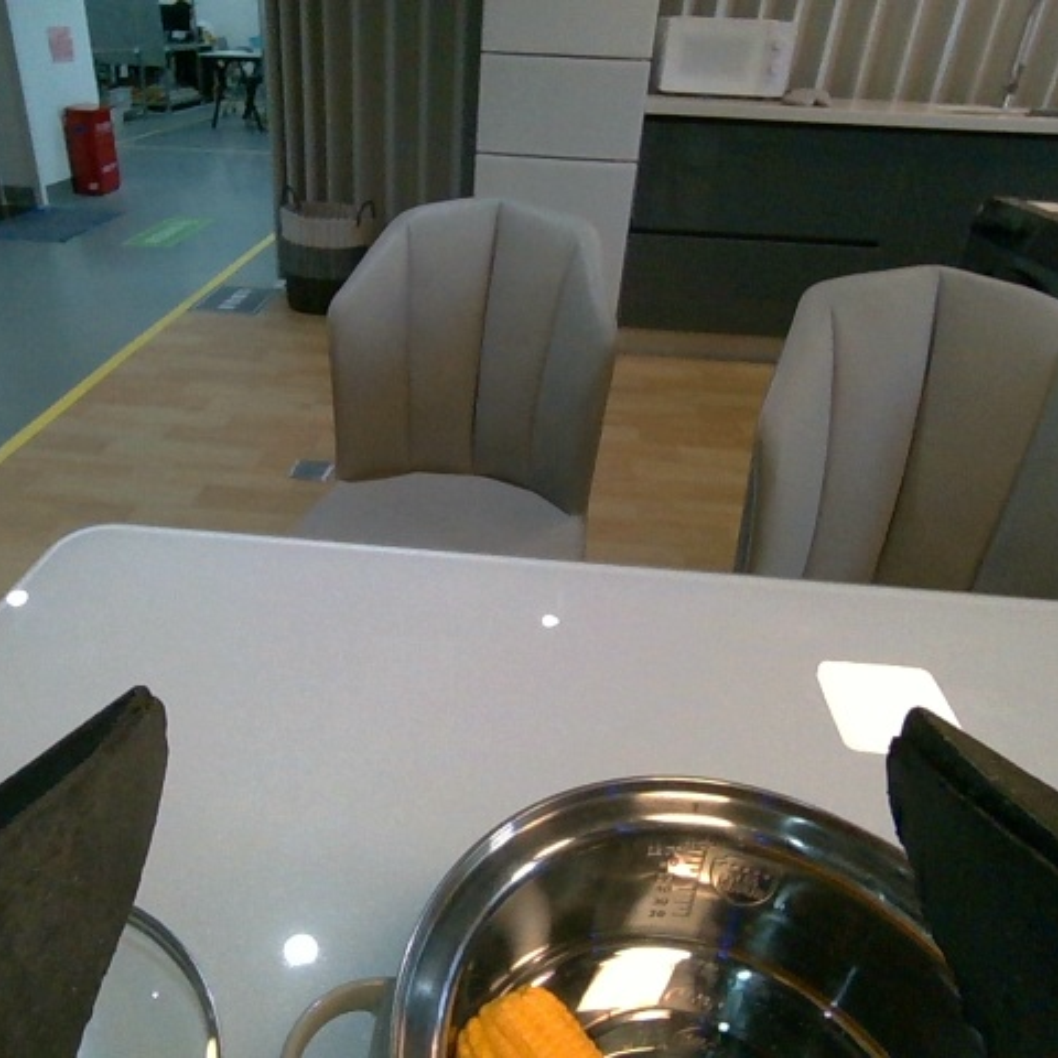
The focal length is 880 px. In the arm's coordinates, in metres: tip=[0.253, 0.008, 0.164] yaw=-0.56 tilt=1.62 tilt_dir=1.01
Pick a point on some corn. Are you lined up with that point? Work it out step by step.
Corn: at (532, 1028)
Spot straight below the gripper: below the picture
Error right in the picture ≈ 0.034 m
Error up in the picture ≈ 0.131 m
Picture right, in the arm's axes = (cos(yaw), sin(yaw)) = (cos(-0.56), sin(-0.56)) = (0.847, -0.531)
Picture up, in the arm's axes = (-sin(yaw), cos(yaw)) = (0.531, 0.847)
Move = error right * picture right + error up * picture up = 0.034 * (0.847, -0.531) + 0.131 * (0.531, 0.847) = (0.098, 0.093) m
New position = tip + move = (0.253, 0.008) + (0.098, 0.093) = (0.351, 0.101) m
Distance to move = sqrt(0.098^2 + 0.093^2) = 0.135 m
Lined up (within 0.02 m)? 0.135 >= 0.02, so no
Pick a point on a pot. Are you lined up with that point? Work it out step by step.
Pot: at (622, 810)
Spot straight below the gripper: below the picture
Error right in the picture ≈ 0.073 m
Error up in the picture ≈ 0.194 m
Picture right, in the arm's axes = (cos(yaw), sin(yaw)) = (cos(-0.56), sin(-0.56)) = (0.847, -0.531)
Picture up, in the arm's axes = (-sin(yaw), cos(yaw)) = (0.531, 0.847)
Move = error right * picture right + error up * picture up = 0.073 * (0.847, -0.531) + 0.194 * (0.531, 0.847) = (0.165, 0.126) m
New position = tip + move = (0.253, 0.008) + (0.165, 0.126) = (0.418, 0.134) m
Distance to move = sqrt(0.165^2 + 0.126^2) = 0.208 m
Lined up (within 0.02 m)? 0.208 >= 0.02, so no
